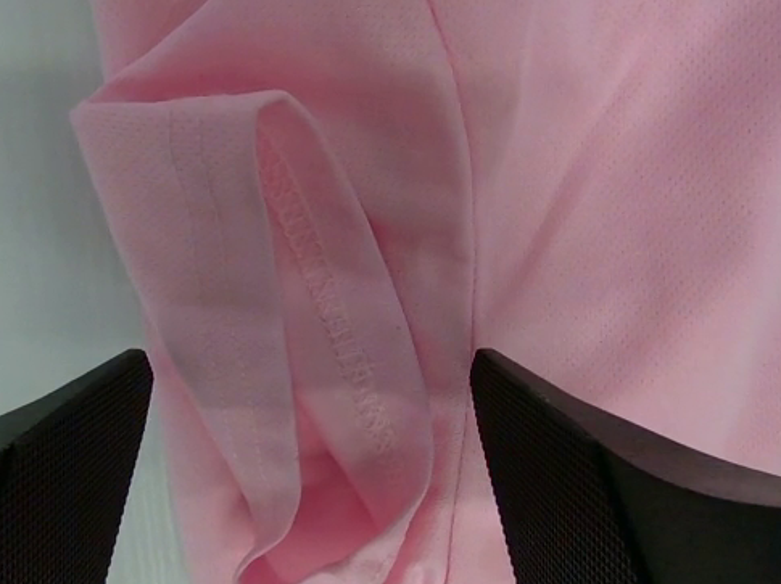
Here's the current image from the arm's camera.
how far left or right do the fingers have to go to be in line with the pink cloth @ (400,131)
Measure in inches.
0.8 right
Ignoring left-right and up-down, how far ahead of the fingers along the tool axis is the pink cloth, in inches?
1.3
